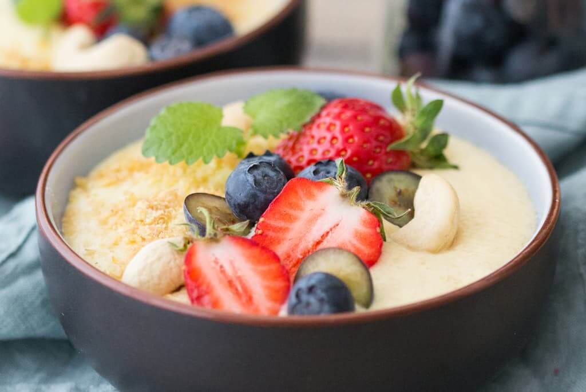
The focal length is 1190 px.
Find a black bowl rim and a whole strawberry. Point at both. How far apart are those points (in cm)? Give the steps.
Black bowl rim: at (292, 320), depth: about 25.2 cm
Whole strawberry: at (371, 135), depth: about 31.5 cm
Gap across the image: about 4.7 cm
Depth gap = 31.5 - 25.2 = 6.3 cm
Total distance = sqrt(gap across the image^2 + depth gap^2) = sqrt(4.7^2 + 6.3^2) = 7.9 cm
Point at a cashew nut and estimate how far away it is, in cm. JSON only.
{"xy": [95, 53], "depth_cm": 38.9}
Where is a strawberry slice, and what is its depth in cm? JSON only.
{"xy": [316, 224], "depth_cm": 28.2}
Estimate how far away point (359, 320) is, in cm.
25.3
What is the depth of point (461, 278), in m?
0.277
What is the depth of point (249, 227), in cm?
29.1
